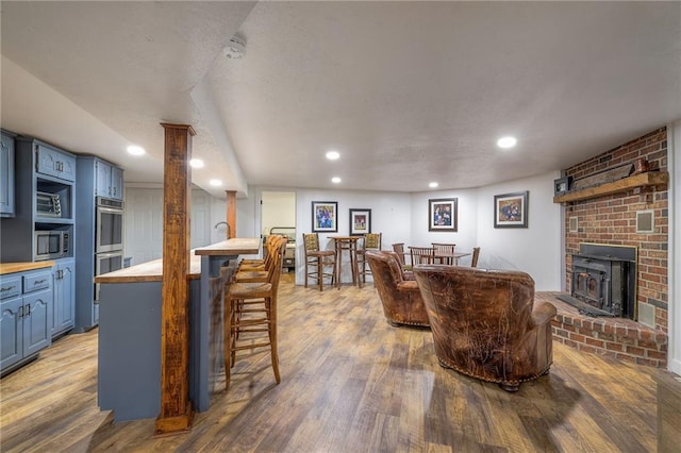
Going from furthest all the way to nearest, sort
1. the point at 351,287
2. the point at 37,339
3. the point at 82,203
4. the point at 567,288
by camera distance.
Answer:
1. the point at 351,287
2. the point at 567,288
3. the point at 82,203
4. the point at 37,339

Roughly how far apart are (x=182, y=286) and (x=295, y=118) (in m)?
1.47

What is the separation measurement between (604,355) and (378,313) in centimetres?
243

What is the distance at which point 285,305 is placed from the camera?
441 centimetres

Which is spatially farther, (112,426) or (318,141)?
(318,141)

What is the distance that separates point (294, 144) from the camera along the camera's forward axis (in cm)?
289

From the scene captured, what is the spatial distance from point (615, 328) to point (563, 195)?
197 cm

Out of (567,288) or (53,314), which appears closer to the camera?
(53,314)

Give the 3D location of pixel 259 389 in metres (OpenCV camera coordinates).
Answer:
(-0.62, 1.25, 2.11)

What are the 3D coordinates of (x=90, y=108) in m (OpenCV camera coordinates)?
(-1.42, -0.67, 1.57)

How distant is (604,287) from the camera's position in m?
2.99

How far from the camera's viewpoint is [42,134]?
8.43 ft

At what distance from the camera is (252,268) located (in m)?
3.00

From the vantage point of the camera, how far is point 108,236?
11.7 ft

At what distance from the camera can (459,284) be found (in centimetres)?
206

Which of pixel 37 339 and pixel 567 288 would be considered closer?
pixel 37 339

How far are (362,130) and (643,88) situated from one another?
1866mm

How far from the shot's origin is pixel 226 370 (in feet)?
6.99

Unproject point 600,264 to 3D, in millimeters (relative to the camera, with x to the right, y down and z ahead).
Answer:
(2895, 420, 3070)

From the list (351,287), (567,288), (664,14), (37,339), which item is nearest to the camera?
(664,14)

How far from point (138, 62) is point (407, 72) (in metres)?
1.29

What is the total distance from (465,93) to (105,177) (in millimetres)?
4198

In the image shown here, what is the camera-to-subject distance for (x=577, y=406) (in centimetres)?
189
